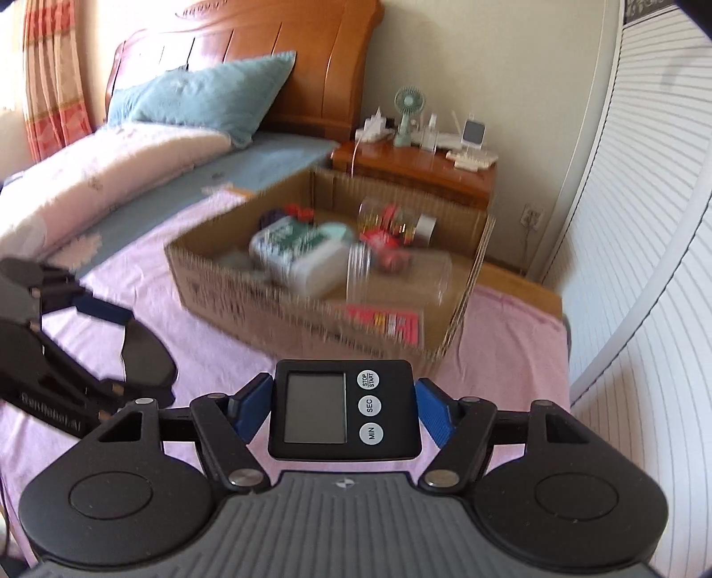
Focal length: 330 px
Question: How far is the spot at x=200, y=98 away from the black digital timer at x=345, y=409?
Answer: 121.3 centimeters

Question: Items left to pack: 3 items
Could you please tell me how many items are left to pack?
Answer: There are 3 items left to pack.

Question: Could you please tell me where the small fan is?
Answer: On the wooden bedside table

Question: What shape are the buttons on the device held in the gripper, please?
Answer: The buttons are round.

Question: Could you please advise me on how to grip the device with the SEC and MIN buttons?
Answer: Hold it gently by its left and right sides so that the buttons and screen aren't pressed.

